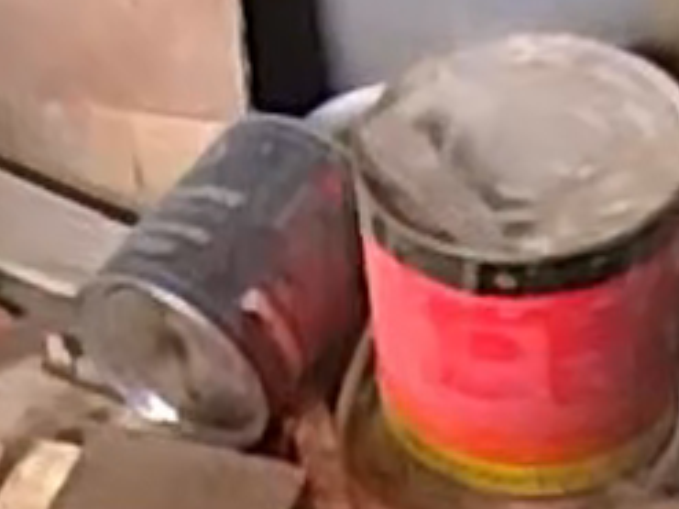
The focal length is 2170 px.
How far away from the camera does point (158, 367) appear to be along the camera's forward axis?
1042mm

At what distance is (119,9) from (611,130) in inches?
10.72

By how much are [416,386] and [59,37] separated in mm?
279

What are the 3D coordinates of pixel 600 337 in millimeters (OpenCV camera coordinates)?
(114, 36, 954)

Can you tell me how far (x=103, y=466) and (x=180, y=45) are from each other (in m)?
0.226

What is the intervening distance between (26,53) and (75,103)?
0.036 meters

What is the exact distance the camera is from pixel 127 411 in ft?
3.385

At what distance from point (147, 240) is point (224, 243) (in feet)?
0.117

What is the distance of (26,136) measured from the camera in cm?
114.3

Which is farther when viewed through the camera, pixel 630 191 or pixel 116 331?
pixel 116 331

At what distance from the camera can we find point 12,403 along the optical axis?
105.7cm

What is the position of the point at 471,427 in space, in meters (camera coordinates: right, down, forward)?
(0.060, 0.079, 0.992)

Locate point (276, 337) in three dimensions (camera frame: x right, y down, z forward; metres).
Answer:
(-0.029, 0.038, 0.999)

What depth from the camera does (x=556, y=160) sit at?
3.181 ft

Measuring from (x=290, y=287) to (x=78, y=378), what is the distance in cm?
12.0

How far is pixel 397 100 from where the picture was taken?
3.299ft

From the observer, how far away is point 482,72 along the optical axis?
1.011 meters

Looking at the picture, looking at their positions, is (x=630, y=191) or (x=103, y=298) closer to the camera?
(x=630, y=191)

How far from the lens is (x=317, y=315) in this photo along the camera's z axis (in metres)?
1.030

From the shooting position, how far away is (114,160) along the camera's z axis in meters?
1.137
